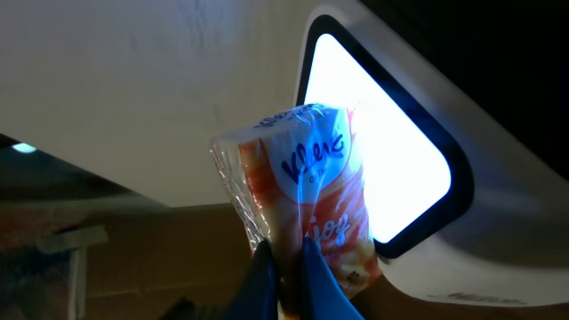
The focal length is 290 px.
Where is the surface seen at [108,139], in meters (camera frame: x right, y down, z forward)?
(-0.201, -0.023, 0.333)

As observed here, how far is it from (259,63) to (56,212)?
3.185 ft

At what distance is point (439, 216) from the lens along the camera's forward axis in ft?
0.283

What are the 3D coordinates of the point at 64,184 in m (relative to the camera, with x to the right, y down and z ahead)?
(-0.678, 0.080, 0.890)

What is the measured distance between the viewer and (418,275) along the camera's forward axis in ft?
0.346

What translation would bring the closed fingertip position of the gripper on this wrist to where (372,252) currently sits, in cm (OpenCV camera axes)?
(3.6, 0.3, 2.1)

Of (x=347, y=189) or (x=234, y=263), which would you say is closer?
(x=347, y=189)

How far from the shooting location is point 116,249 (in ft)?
2.817

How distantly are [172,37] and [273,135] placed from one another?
14.5 cm

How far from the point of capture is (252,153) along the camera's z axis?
8.0cm

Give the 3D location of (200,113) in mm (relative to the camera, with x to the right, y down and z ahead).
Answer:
(-82, -46, 290)

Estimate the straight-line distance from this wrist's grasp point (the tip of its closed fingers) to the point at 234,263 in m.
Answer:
0.837

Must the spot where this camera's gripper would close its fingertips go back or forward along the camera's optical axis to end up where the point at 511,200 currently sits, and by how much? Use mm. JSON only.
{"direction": "back", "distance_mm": 26}

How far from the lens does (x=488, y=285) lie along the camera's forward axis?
0.294 ft

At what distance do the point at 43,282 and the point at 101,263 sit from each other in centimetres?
17.7

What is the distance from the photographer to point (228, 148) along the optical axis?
8.6 cm

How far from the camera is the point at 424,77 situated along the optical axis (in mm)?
80

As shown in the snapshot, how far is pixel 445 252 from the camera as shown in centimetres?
8.9

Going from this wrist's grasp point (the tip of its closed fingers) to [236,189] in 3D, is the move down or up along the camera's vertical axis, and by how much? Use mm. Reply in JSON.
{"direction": "up", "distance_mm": 25}

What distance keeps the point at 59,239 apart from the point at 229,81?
3.074ft

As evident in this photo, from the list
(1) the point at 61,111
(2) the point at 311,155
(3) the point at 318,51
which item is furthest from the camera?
(1) the point at 61,111

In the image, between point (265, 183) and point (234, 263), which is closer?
point (265, 183)

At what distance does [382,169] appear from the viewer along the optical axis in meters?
0.104

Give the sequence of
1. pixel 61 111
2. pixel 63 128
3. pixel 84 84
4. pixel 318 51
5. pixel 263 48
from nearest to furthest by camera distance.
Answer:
pixel 318 51 < pixel 263 48 < pixel 84 84 < pixel 61 111 < pixel 63 128

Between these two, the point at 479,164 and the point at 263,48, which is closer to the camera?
the point at 479,164

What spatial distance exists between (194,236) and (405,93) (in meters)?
0.892

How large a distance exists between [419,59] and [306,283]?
6.8 centimetres
